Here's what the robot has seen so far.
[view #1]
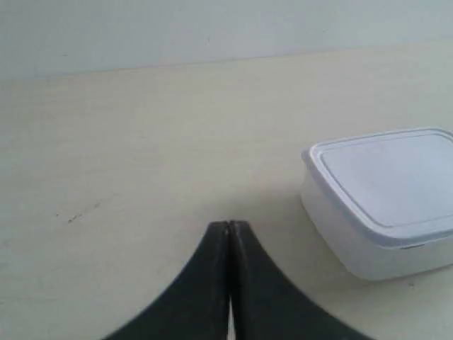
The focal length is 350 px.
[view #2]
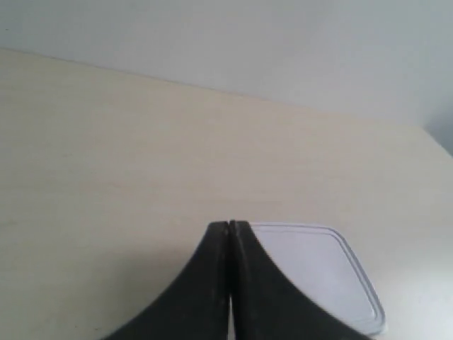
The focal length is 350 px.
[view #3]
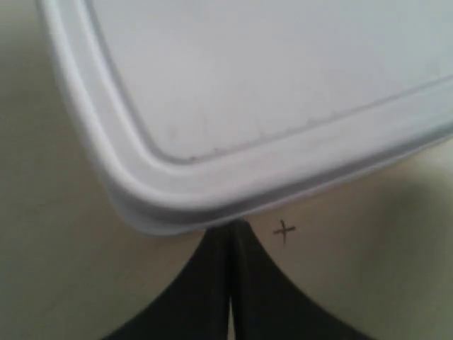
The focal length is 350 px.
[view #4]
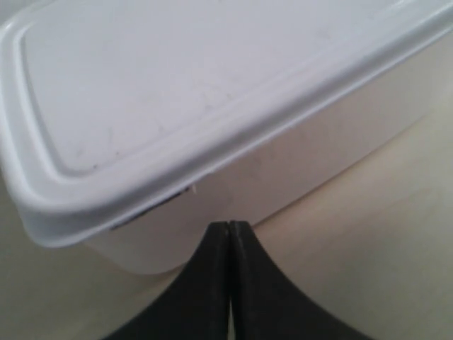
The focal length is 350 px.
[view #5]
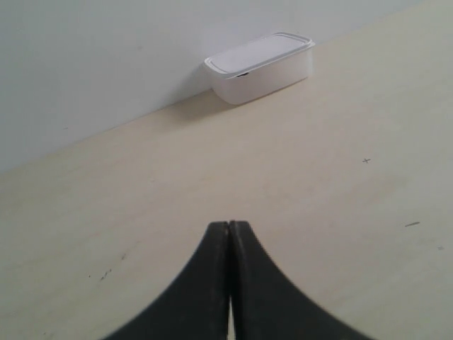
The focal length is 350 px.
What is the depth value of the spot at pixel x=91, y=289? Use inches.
13.8 inches.

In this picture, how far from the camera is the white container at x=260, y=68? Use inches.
23.3 inches.

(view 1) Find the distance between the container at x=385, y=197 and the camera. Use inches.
11.7 inches.

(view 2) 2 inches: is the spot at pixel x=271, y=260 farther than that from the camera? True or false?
True.

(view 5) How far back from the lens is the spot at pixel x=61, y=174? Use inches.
22.2 inches.

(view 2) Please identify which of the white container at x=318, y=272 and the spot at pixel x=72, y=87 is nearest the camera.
The white container at x=318, y=272.

